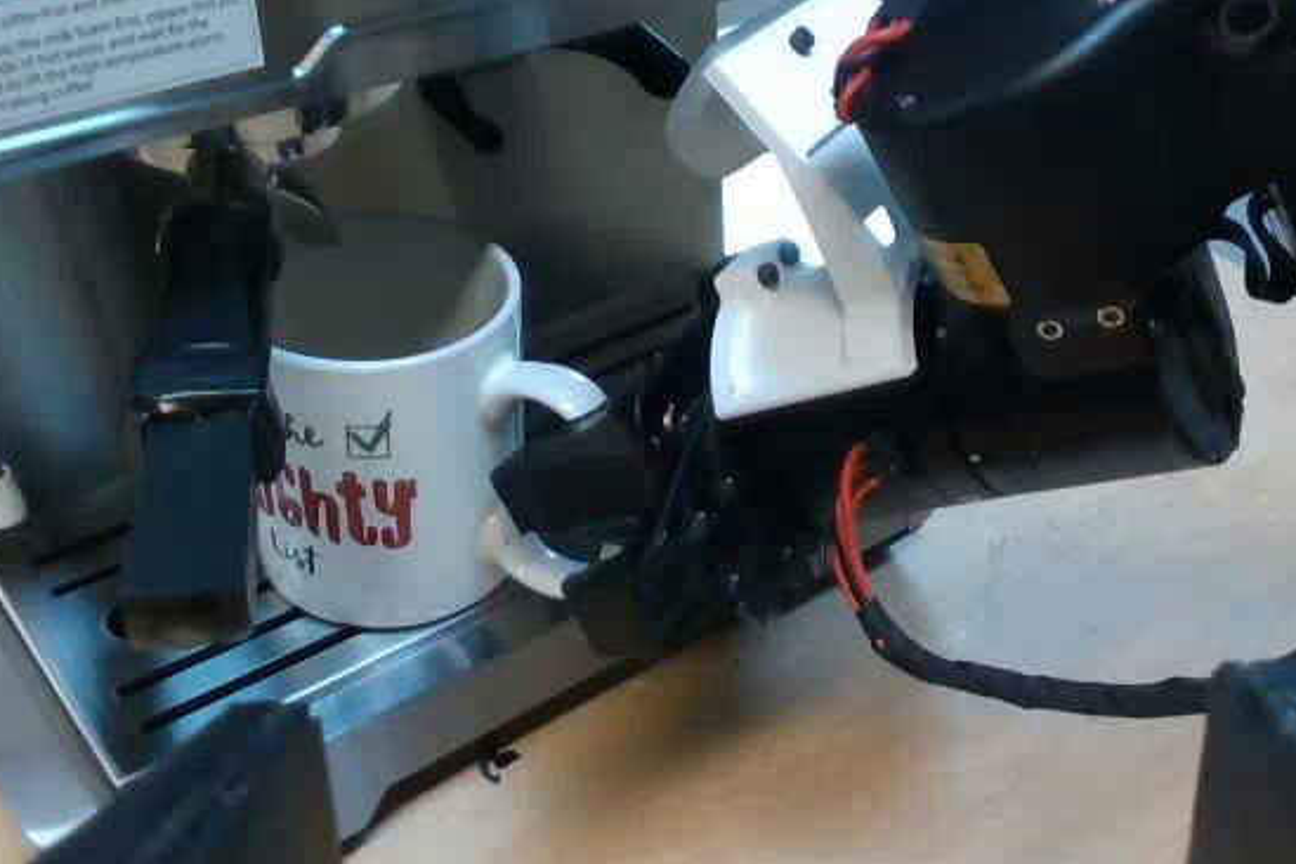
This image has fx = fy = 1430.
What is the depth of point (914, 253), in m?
0.294
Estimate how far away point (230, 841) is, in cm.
9.6
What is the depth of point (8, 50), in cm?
26.0
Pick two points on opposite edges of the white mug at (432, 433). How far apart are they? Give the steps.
Real size ≈ 11.4 cm
Opposite edges: (420, 621), (446, 227)
Size in the image = √((446 - 420)² + (621 - 227)²) = 395 px
